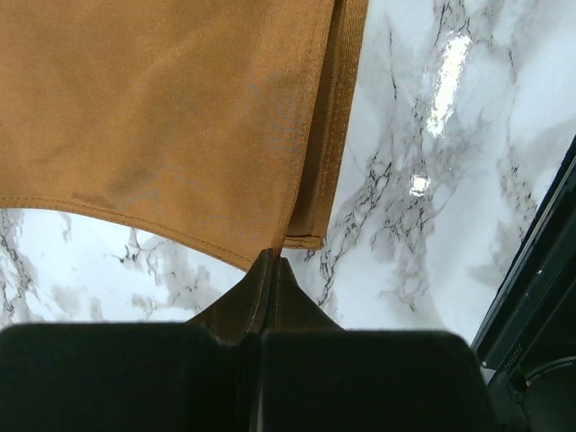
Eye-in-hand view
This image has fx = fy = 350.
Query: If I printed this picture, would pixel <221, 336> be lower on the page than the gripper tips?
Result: Yes
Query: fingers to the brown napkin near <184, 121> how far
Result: Approx. 80 millimetres
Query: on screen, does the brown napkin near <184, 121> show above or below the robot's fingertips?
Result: Above
